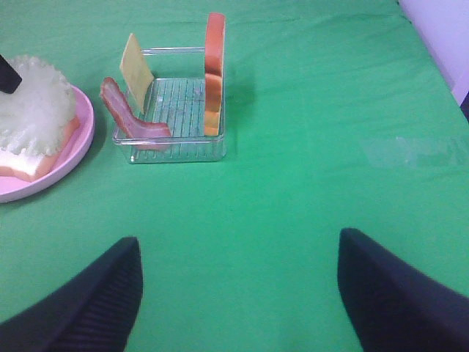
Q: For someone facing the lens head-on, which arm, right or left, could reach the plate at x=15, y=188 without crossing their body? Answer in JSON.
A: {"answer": "right"}
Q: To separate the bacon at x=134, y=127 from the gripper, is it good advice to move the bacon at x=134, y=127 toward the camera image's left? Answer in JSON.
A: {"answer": "yes"}
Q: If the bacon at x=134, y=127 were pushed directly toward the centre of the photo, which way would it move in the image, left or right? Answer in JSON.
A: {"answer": "right"}
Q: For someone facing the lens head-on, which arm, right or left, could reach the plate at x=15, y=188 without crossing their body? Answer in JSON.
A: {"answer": "right"}
